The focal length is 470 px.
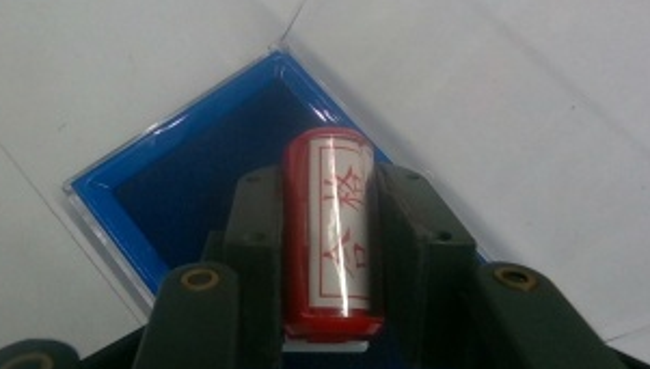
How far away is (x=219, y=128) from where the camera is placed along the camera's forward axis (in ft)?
0.484

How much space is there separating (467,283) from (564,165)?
0.138 metres

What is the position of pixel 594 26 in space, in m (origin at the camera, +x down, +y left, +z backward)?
(-0.072, -0.122, -0.221)

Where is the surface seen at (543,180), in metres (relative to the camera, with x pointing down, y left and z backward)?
(-0.002, -0.082, -0.185)

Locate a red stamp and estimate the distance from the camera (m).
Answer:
(331, 236), 0.089 m

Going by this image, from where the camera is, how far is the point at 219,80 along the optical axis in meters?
0.171

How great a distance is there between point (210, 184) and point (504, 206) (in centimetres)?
10.7

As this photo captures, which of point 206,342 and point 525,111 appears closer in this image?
point 206,342

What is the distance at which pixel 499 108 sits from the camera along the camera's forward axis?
0.633 feet

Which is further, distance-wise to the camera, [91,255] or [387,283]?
[91,255]

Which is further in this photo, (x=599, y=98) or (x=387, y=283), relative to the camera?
(x=599, y=98)

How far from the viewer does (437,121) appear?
0.605 feet

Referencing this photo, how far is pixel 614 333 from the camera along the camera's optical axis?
17.0 cm

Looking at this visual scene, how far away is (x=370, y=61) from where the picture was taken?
0.188 m

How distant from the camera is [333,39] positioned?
0.189 m

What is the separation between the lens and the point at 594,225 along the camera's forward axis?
0.183 meters

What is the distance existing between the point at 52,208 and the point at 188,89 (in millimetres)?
61

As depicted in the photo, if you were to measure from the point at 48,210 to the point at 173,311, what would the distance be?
10.5 centimetres
